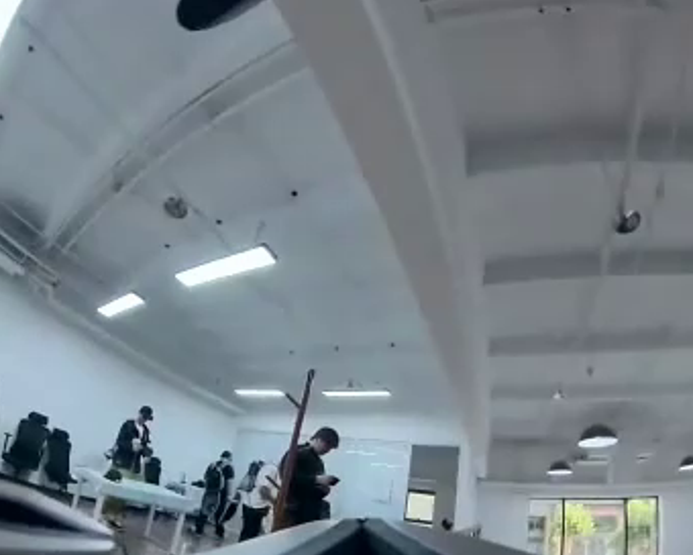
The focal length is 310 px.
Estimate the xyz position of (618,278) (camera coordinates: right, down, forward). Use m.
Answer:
(3.135, -0.190, 2.962)

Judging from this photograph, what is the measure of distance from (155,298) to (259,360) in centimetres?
240.1

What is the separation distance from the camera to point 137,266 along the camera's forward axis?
4.416 meters

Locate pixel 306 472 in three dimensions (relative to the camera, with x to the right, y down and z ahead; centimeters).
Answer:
(-36.4, 164.0, 227.8)

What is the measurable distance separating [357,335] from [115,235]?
3923mm

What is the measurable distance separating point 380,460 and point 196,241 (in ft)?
15.634

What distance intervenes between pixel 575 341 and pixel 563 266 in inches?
60.67

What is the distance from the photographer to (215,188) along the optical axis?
322.1 cm

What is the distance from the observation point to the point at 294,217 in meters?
3.396

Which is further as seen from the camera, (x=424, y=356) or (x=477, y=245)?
(x=424, y=356)

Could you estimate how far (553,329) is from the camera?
12.747 ft

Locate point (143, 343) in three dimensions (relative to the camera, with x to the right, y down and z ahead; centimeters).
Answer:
(-383.8, 104.8, 521.0)

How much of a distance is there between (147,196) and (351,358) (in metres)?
4.089

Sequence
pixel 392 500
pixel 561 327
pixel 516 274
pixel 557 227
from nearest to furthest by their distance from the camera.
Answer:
pixel 557 227 → pixel 516 274 → pixel 561 327 → pixel 392 500

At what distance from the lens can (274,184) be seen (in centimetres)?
311.2

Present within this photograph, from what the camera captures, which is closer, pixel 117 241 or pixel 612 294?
pixel 612 294

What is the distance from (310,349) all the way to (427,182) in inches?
191.44

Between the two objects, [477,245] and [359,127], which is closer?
[359,127]

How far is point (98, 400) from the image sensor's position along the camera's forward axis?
4.415 metres

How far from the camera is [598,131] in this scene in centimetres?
204.6

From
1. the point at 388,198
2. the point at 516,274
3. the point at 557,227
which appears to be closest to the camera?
the point at 388,198

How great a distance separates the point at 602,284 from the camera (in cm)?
302.2

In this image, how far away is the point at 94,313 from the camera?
15.429 feet
